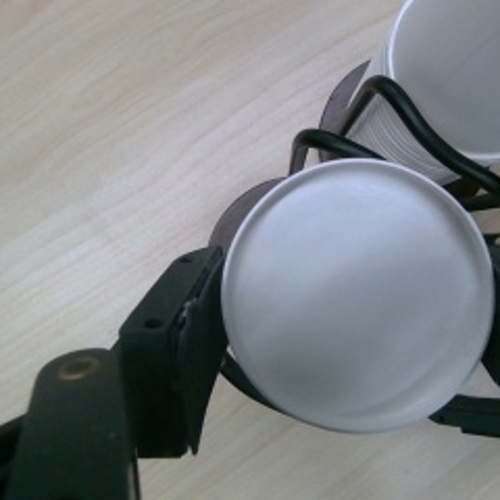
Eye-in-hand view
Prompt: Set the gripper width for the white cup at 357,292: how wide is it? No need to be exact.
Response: 54mm

